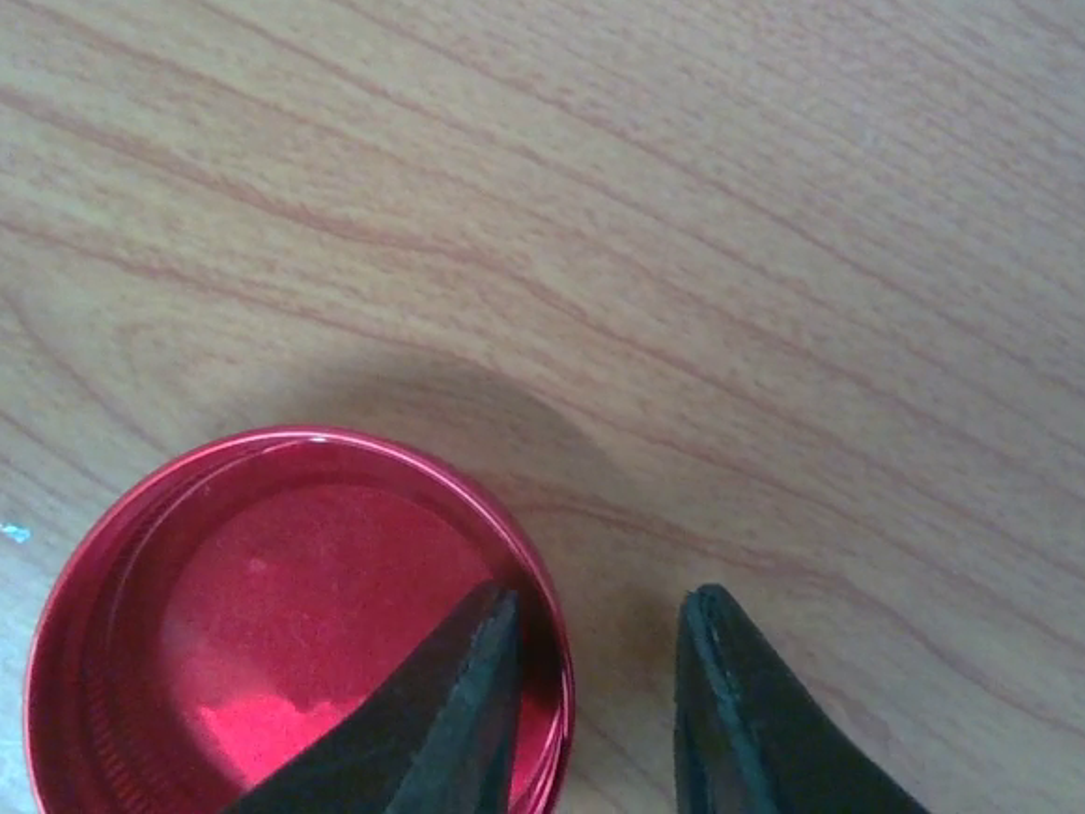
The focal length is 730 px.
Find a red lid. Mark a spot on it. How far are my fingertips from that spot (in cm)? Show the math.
Where the fingertips would meet: pixel (606, 624), depth ≈ 9.5 cm
Red lid: pixel (271, 572), depth ≈ 9.5 cm
Forward = object depth − fingertip depth = 9.5 − 9.5 = 0.0 cm
Right of the fingertips ≈ -4.4 cm
Down from the fingertips ≈ -0.7 cm
Straight-line distance = √(forward² + right² + down²) = √(0.0² + (-4.4)² + (-0.7)²) = 4.5 cm
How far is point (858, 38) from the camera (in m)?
0.10
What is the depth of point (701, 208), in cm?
9.9
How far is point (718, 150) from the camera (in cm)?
9.9
